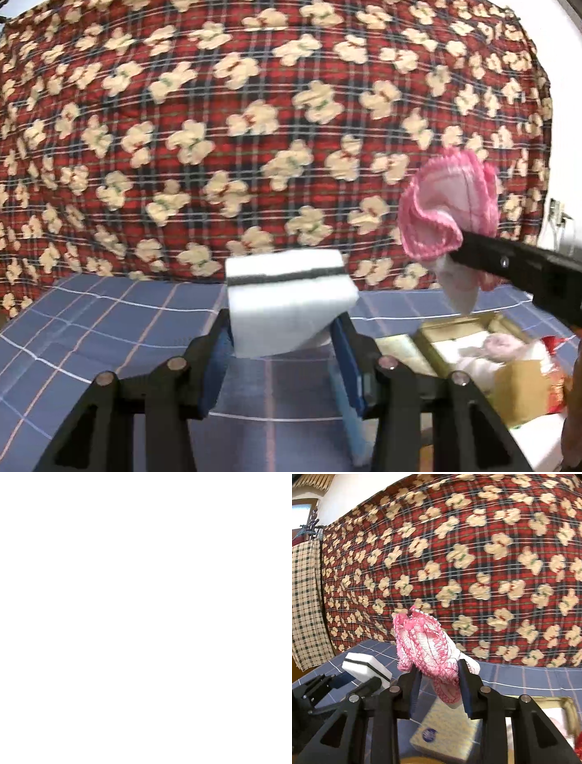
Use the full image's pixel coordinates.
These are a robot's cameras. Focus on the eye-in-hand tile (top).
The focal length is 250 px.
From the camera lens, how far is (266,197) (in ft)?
1.303

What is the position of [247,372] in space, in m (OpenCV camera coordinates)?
(-0.049, 0.155, 0.253)

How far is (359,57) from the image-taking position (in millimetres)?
340

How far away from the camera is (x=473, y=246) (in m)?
0.105

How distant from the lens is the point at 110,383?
2.18 inches

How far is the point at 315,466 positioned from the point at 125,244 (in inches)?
18.05

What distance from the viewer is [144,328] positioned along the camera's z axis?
29.9 centimetres

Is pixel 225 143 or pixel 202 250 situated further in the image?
pixel 202 250

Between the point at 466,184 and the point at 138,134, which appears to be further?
the point at 138,134

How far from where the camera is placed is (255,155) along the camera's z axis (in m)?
0.370

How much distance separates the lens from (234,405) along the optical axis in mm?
204

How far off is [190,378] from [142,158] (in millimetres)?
389

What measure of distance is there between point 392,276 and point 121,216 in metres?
0.539

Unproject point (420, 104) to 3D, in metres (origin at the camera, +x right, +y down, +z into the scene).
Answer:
(0.240, -0.246, 0.376)

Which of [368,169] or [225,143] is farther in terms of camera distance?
[368,169]

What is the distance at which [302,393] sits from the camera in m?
0.232

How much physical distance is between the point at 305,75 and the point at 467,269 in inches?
14.14
